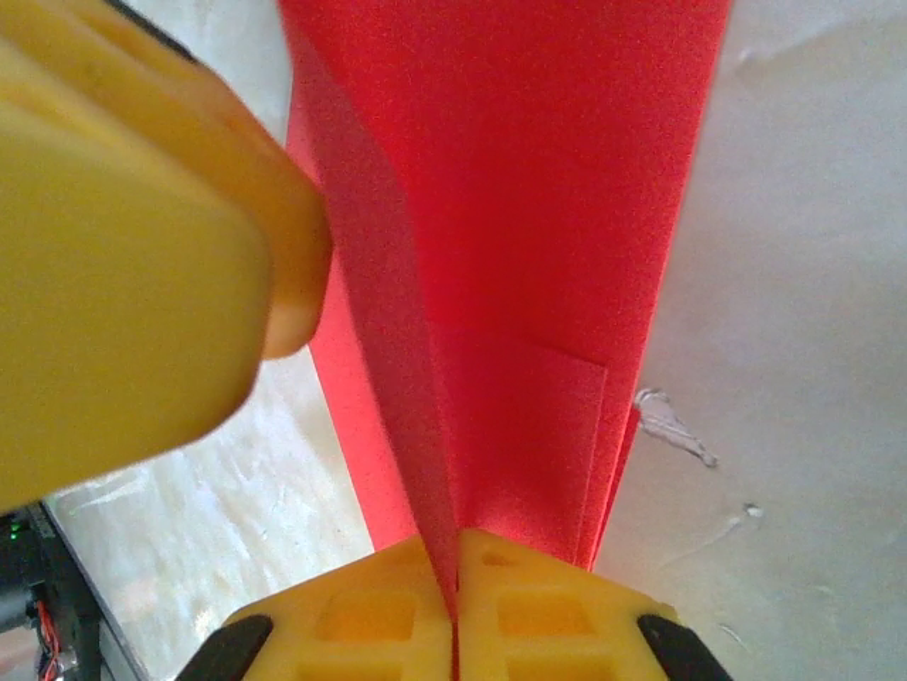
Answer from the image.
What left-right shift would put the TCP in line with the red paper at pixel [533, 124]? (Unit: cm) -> 1 centimetre to the right
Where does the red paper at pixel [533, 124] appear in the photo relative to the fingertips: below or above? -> above
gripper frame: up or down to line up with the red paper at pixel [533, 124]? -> up
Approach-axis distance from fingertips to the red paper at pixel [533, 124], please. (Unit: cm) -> 2 centimetres
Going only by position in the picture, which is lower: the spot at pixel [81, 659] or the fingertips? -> the spot at pixel [81, 659]
